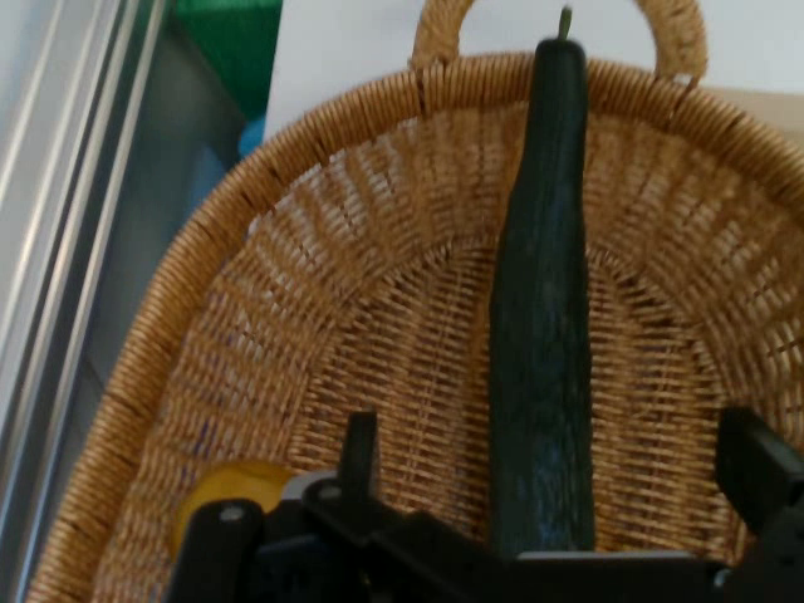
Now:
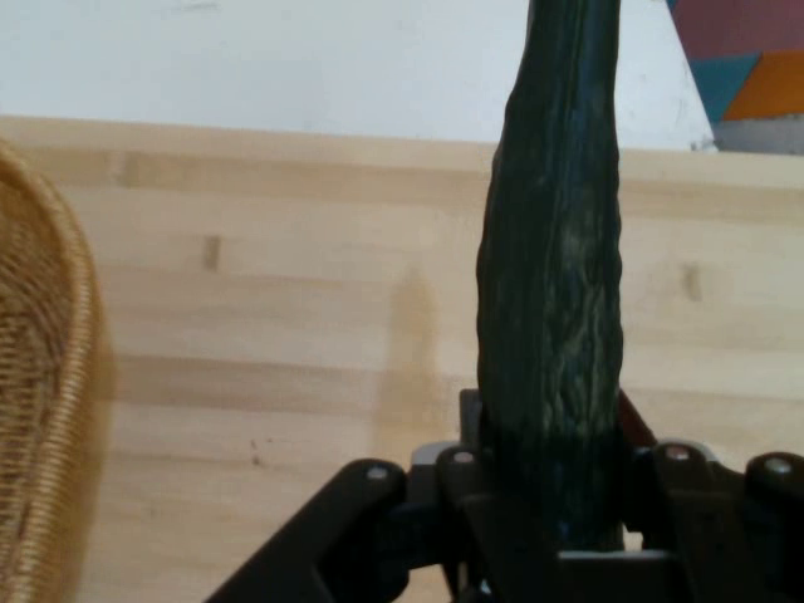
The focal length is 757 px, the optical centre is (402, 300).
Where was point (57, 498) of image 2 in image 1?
out of view
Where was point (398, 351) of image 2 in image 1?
out of view
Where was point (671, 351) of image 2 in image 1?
out of view
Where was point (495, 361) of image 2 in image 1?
moved
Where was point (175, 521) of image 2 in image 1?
out of view
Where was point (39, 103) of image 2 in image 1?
[628, 65]
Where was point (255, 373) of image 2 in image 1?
out of view
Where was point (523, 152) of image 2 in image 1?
moved
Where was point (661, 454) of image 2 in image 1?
on the gripper
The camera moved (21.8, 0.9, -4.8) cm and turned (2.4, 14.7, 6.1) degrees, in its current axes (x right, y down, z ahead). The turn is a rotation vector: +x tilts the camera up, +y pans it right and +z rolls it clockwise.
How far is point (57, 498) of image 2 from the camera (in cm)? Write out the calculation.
In image 1: out of view, so can't triangulate
Depth: about 27.5 cm
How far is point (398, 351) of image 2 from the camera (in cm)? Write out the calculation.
In image 1: out of view, so can't triangulate
Depth: about 38.0 cm
